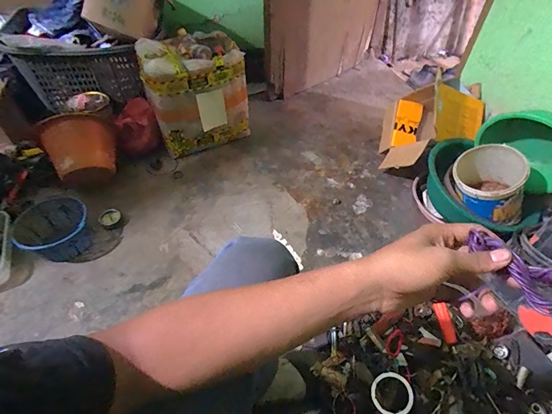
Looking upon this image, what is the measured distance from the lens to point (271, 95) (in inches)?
60.61

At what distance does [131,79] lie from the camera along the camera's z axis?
4.120 feet

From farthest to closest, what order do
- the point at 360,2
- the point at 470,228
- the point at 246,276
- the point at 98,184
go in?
the point at 360,2
the point at 98,184
the point at 246,276
the point at 470,228

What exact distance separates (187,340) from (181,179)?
0.983 metres

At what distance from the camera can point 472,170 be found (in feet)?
3.254

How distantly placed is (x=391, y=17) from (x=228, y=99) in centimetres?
116.1

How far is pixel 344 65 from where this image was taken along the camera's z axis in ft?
5.529

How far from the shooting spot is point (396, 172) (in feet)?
3.970

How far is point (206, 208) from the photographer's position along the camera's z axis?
1.093 meters

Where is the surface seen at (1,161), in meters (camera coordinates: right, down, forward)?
(-0.888, -0.149, 1.130)

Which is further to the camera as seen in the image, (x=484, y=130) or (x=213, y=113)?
(x=213, y=113)

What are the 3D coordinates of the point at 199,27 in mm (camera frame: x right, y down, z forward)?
(-318, -751, 1408)

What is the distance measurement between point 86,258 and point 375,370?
0.838m

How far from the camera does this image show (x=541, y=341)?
2.528 ft

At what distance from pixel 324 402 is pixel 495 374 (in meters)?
0.379

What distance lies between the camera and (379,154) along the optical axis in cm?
127.0

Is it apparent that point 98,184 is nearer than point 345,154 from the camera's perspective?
Yes

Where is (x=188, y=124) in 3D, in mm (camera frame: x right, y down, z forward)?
(-305, -289, 1186)

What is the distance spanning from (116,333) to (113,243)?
2.561 feet

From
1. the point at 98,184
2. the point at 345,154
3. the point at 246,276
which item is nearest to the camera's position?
the point at 246,276

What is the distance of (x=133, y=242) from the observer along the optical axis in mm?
1002

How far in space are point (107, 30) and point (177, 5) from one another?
26.8 centimetres

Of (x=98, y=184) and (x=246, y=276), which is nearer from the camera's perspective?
(x=246, y=276)
